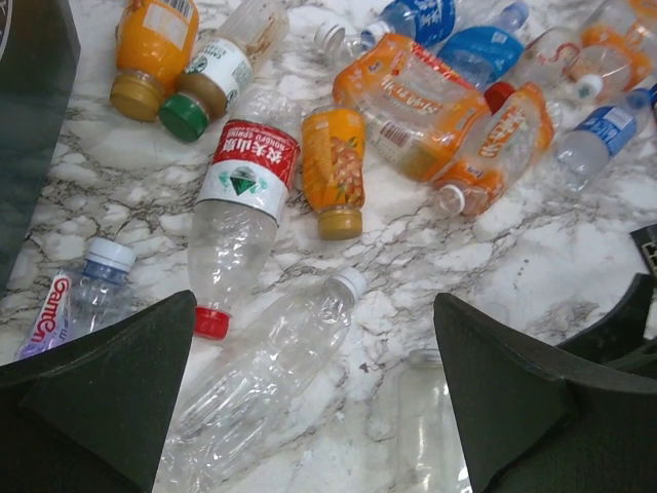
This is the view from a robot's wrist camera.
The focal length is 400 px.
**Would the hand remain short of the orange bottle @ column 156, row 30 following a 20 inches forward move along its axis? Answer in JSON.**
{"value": false}

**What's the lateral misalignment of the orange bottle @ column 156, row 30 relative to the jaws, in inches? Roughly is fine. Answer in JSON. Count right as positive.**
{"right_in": -6}

